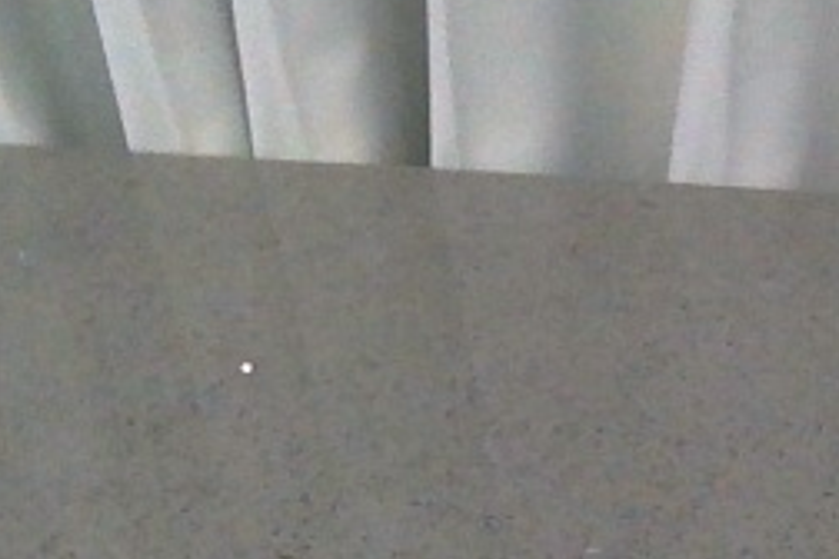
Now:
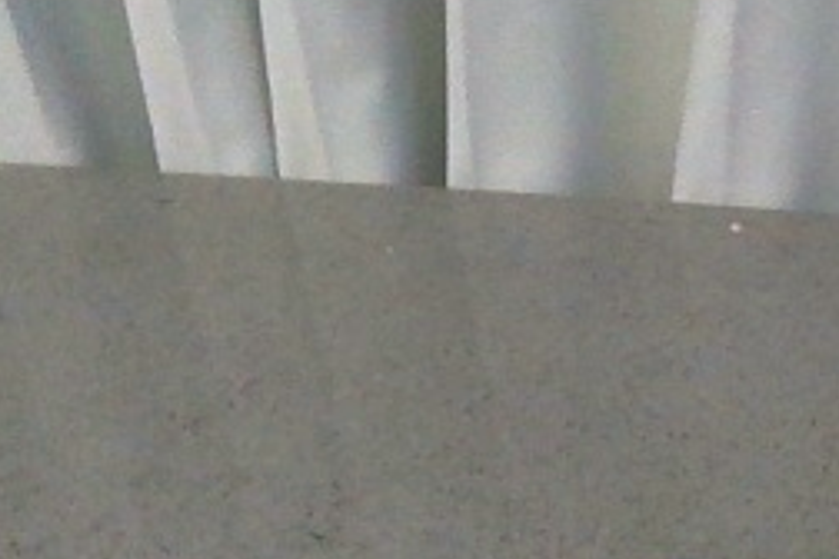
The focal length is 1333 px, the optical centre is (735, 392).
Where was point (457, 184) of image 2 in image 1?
[442, 163]
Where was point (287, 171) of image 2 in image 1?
[262, 149]
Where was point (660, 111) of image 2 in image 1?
[656, 87]
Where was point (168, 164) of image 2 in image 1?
[136, 143]
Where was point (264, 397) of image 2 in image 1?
[231, 400]
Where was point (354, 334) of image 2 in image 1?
[329, 330]
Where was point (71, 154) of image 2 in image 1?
[34, 133]
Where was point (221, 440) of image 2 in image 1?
[183, 449]
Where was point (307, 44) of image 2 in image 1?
[279, 18]
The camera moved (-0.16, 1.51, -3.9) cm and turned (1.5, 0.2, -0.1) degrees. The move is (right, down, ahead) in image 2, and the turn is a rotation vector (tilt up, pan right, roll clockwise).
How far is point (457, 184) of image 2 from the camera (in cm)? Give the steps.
In image 1: (442, 163)
Lens distortion: small
Corrected for the turn = (442, 163) rotated by (-1.5, -0.2, 0.1) degrees = (439, 198)
Disparity in x = 439 - 457 = -18 px
Pixels from centre = 439 - 735 = -296 px
Depth = (focal length * move right - pixels from centre * move ahead) / disparity = (1333 * (-0.16) - (-296) * (-3.9)) / (-18) = (-213.28 - 1154.4) / (-18) = -1367.68 / (-18) = 76.0 cm
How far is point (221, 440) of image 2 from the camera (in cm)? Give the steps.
In image 1: (183, 449)
Lens distortion: small
Corrected for the turn = (183, 449) rotated by (-1.5, -0.2, 0.1) degrees = (177, 483)
Disparity in x = 177 - 221 = -44 px
Pixels from centre = 177 - 735 = -558 px
Depth = (focal length * move right - pixels from centre * move ahead) / disparity = (1333 * (-0.16) - (-558) * (-3.9)) / (-44) = (-213.28 - 2176.2) / (-44) = -2389.48 / (-44) = 54.3 cm
